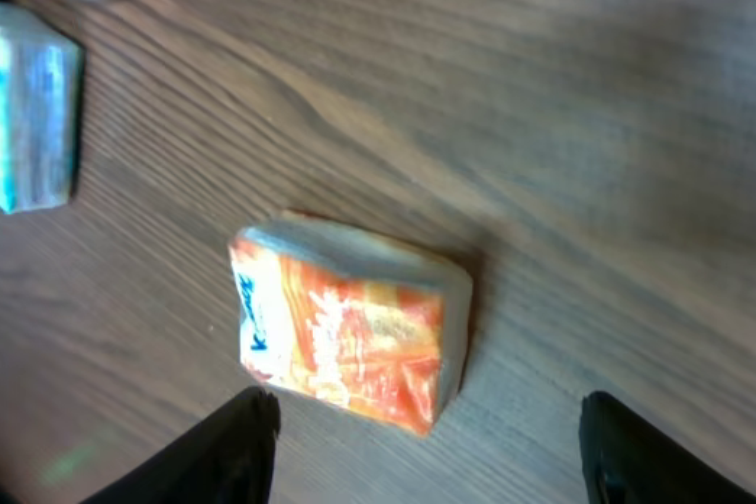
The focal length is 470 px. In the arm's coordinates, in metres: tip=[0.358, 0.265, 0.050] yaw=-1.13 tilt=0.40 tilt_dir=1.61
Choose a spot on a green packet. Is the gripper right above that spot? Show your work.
Green packet: pixel (29, 57)
Where the gripper would land: (505, 308)
Gap right in the picture ≈ -0.180 m
Gap up in the picture ≈ 0.077 m
Picture right, in the arm's axes = (cos(yaw), sin(yaw)) = (cos(-1.13), sin(-1.13)) = (0.427, -0.904)
Picture up, in the arm's axes = (-sin(yaw), cos(yaw)) = (0.904, 0.427)
Move = gap right × picture right + gap up × picture up = -0.180 × (0.427, -0.904) + 0.077 × (0.904, 0.427) = (-0.007, 0.196) m
Target = tip + move = (0.358, 0.265) + (-0.007, 0.196) = (0.351, 0.461) m
Length of the move = √((-0.007)² + 0.196²) = 0.196 m
Lined up (within 0.02 m)? 0.196 ≥ 0.02, so no
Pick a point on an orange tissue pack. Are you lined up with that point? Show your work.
Orange tissue pack: pixel (354, 301)
Where the gripper would land: (505, 308)
Gap right in the picture ≈ -0.036 m
Gap up in the picture ≈ 0.007 m
Picture right, in the arm's axes = (cos(yaw), sin(yaw)) = (cos(-1.13), sin(-1.13)) = (0.427, -0.904)
Picture up, in the arm's axes = (-sin(yaw), cos(yaw)) = (0.904, 0.427)
Move = gap right × picture right + gap up × picture up = -0.036 × (0.427, -0.904) + 0.007 × (0.904, 0.427) = (-0.009, 0.036) m
Target = tip + move = (0.358, 0.265) + (-0.009, 0.036) = (0.349, 0.301) m
Length of the move = √((-0.009)² + 0.036²) = 0.037 m
Lined up (within 0.02 m)? 0.037 ≥ 0.02, so no
